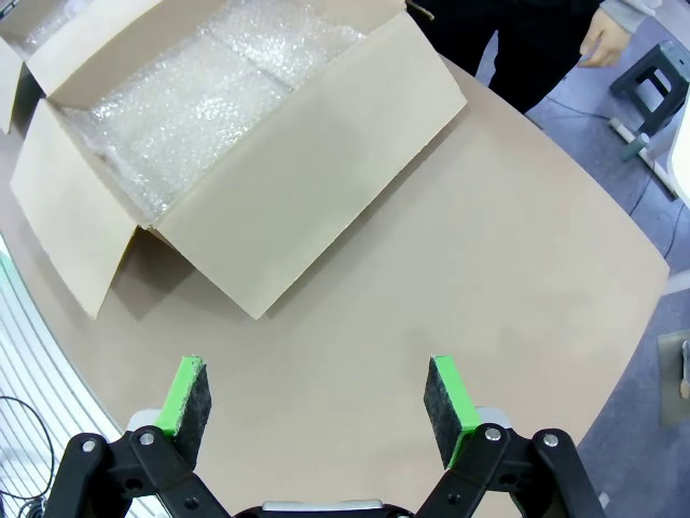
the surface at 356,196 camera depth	348 millimeters
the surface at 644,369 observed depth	1222 millimeters
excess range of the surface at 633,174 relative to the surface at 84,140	1051 millimeters
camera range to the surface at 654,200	1387 millimeters
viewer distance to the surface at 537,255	397 millimeters
